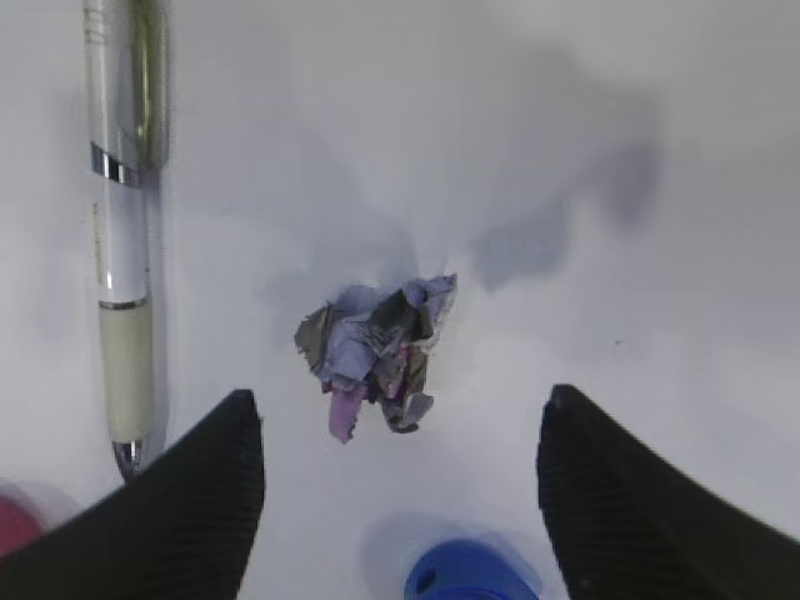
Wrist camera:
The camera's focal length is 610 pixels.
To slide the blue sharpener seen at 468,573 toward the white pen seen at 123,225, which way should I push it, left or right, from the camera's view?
left
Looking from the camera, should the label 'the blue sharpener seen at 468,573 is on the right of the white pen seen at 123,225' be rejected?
no
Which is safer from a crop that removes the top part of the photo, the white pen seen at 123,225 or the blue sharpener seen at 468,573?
the blue sharpener
